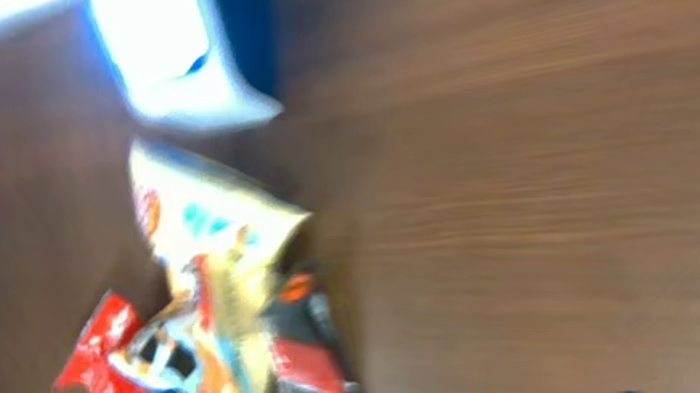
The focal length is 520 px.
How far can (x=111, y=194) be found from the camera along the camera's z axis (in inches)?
19.28

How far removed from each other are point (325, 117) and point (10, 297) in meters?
0.433

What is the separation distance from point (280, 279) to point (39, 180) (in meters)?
0.321

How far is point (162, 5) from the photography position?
1.105ft

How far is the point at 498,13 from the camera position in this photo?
0.307 m

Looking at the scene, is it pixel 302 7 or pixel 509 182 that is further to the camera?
pixel 302 7

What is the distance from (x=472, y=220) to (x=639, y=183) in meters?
0.096

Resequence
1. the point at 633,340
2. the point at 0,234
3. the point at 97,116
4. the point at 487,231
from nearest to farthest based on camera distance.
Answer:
the point at 633,340
the point at 487,231
the point at 97,116
the point at 0,234

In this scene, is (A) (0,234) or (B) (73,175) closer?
(B) (73,175)

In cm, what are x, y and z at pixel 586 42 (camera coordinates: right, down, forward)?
(13.1, -8.5, 28.1)

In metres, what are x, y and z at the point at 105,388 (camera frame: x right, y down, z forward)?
(-0.199, 0.158, 0.434)

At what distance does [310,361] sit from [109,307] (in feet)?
0.612

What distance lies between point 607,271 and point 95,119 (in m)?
0.448

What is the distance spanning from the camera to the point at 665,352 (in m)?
0.261

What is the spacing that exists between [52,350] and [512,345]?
1.541 feet

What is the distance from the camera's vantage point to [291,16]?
1.260ft

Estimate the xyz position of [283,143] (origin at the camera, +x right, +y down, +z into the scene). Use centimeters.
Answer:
(-4.7, -3.8, 38.9)

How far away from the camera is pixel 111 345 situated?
422mm

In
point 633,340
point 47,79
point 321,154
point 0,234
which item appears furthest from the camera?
point 0,234

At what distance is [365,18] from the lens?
0.353 m

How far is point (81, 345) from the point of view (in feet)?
1.438

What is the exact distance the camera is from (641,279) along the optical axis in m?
0.267

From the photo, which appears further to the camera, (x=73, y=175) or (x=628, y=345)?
(x=73, y=175)
